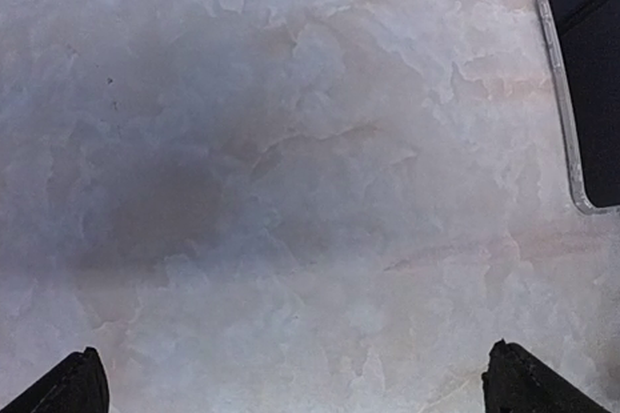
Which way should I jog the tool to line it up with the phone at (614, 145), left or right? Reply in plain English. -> In the photo, the phone at (614, 145) is found to the right of the gripper.
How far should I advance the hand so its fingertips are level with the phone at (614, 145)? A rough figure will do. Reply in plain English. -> Ignoring sideways offset, the phone at (614, 145) is ahead of the fingertips along the tool axis by 5 in.
